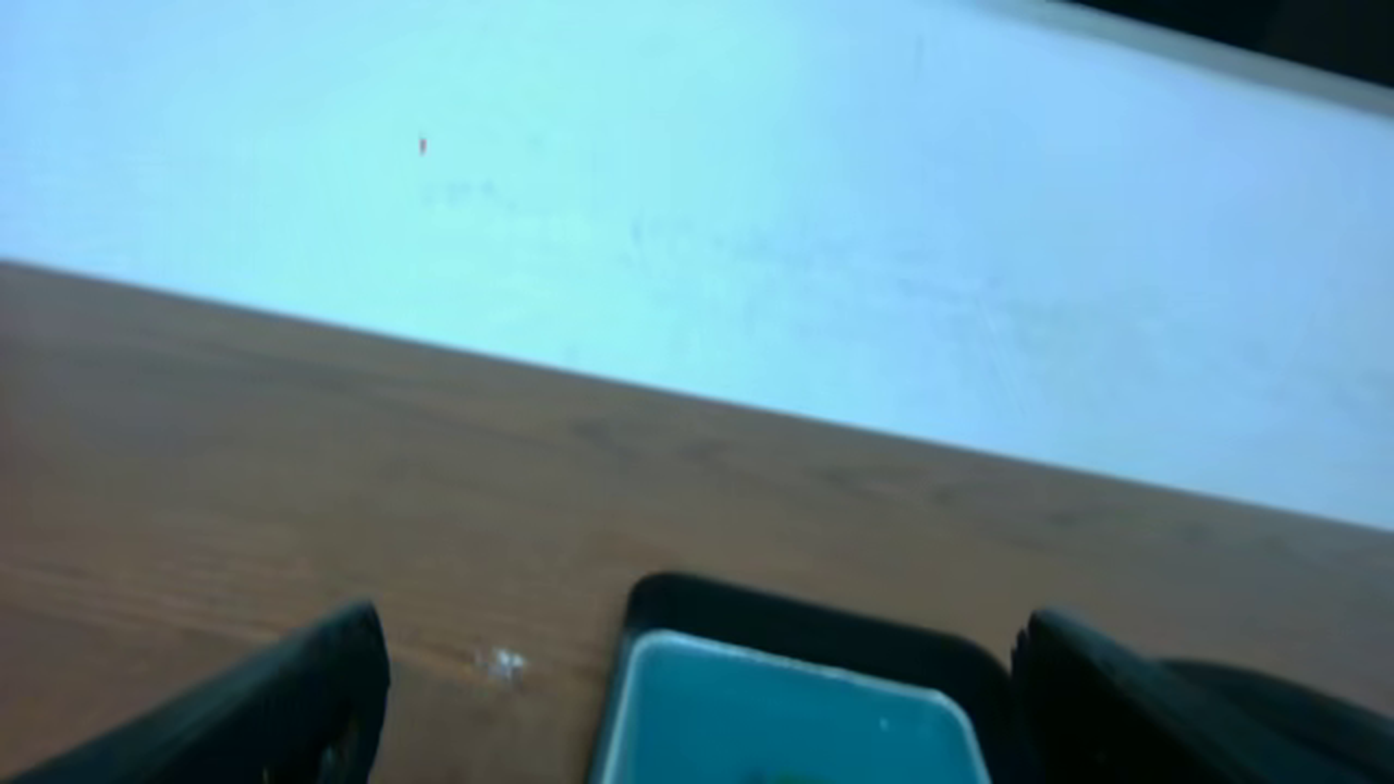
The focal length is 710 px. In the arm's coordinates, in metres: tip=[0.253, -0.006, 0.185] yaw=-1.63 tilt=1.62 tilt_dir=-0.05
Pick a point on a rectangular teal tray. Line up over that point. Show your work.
Rectangular teal tray: pixel (785, 687)
Going straight down, the gripper lands: below the image
Offset right in the image: about 0.084 m
Offset up in the image: about 0.180 m
Image right, in the arm's axes = (cos(yaw), sin(yaw)) = (cos(-1.63), sin(-1.63)) = (-0.059, -0.998)
Image up, in the arm's axes = (-sin(yaw), cos(yaw)) = (0.998, -0.059)
Move = offset right * image right + offset up * image up = 0.084 * (-0.059, -0.998) + 0.180 * (0.998, -0.059) = (0.175, -0.094) m
Goal = tip + move = (0.253, -0.006) + (0.175, -0.094) = (0.428, -0.100) m
Distance to move = sqrt(0.175^2 + (-0.094)^2) = 0.199 m
Lined up to begin with (within 0.02 m)? 0.199 >= 0.02, so no
